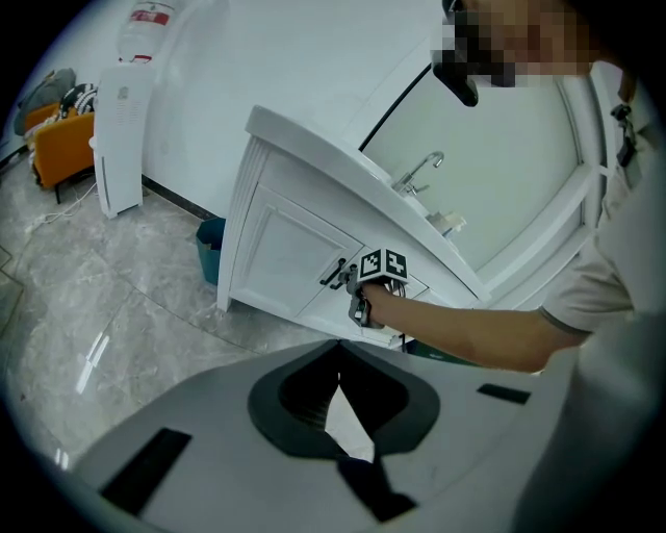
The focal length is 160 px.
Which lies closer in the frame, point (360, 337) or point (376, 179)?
point (376, 179)

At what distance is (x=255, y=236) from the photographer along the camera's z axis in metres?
0.387

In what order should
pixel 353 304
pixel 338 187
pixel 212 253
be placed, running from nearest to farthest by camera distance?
pixel 338 187, pixel 353 304, pixel 212 253

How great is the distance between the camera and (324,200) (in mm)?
322

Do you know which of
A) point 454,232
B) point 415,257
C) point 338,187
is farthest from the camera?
point 454,232

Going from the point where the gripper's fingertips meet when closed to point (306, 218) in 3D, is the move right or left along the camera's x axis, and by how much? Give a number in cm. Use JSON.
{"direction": "left", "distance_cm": 7.7}

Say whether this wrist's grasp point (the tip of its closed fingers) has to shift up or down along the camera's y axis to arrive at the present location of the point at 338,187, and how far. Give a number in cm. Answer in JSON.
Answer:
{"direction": "up", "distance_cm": 21.2}

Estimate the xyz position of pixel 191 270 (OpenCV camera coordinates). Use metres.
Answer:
(-0.762, 0.025, 0.660)

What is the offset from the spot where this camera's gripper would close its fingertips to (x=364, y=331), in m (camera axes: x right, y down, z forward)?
(0.142, 0.294, 0.670)

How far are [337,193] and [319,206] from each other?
1.96 inches

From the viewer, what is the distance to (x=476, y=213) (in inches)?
35.44

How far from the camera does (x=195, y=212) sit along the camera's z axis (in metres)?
0.832

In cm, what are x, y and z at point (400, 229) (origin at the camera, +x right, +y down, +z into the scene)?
(15.4, -8.6, 35.8)

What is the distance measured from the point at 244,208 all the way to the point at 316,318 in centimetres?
50.3

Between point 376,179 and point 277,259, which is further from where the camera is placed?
point 277,259

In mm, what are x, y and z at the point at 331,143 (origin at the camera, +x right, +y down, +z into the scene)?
(-8, -207, 226)

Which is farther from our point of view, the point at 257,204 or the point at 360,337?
the point at 360,337

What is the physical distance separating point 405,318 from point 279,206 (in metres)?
0.344

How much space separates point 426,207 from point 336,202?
873mm

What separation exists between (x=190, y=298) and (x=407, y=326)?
34.80 inches

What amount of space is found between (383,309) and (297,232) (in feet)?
0.881

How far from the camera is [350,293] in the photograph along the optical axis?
0.336m

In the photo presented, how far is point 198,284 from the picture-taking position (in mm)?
645

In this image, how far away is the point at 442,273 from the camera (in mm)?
447

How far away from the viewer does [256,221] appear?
356 mm

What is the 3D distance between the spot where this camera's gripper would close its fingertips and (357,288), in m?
0.212

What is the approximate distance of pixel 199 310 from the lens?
0.582 m
